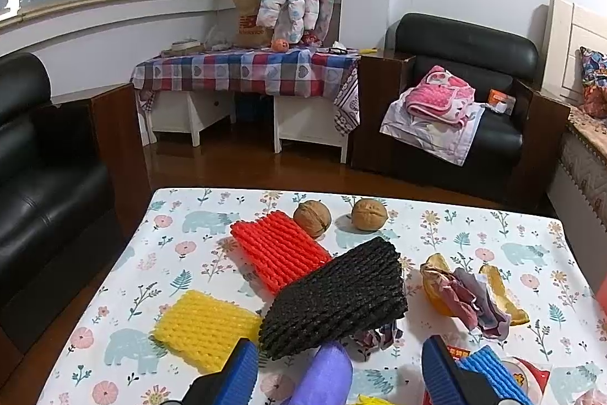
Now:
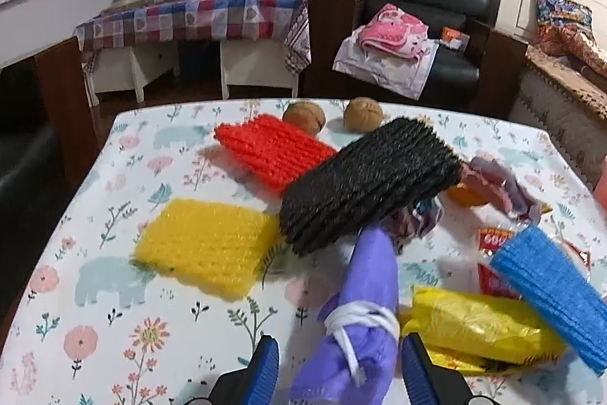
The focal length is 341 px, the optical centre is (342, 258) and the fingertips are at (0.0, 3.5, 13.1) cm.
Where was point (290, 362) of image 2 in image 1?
out of view
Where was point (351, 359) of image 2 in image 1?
out of view
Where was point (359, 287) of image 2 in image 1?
[306, 395]
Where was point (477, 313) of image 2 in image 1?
out of view
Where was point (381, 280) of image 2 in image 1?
[326, 391]
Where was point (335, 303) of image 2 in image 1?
[287, 403]
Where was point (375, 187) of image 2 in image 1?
[329, 316]
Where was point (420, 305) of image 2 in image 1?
out of view
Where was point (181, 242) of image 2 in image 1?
[187, 332]
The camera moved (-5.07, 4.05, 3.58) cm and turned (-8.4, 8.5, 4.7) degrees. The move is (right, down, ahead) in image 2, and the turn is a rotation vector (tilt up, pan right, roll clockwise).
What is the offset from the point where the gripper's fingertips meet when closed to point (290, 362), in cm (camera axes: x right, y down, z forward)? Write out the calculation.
Same point in image 1: out of view, so can't triangulate
Estimated depth ≈ 15.2 cm
Right of the camera ≈ -2.4 cm
Down from the camera ≈ 4.8 cm
From the fingertips = (right, down, depth) - fingertips = (-2.4, 4.8, 15.2) - (0.0, 3.5, 13.1) = (-2.4, 1.3, 2.1) cm
Is that point where the fingertips would close? no
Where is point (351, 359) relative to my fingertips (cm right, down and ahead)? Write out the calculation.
Same point in image 1: out of view, so can't triangulate
Estimated depth ≈ 12.7 cm
Right of the camera ≈ 0.4 cm
Down from the camera ≈ 3.9 cm
From the fingertips = (right, down, depth) - fingertips = (0.4, 3.9, 12.7) - (0.0, 3.5, 13.1) = (0.4, 0.4, -0.4) cm
Is that point where the fingertips would close? yes
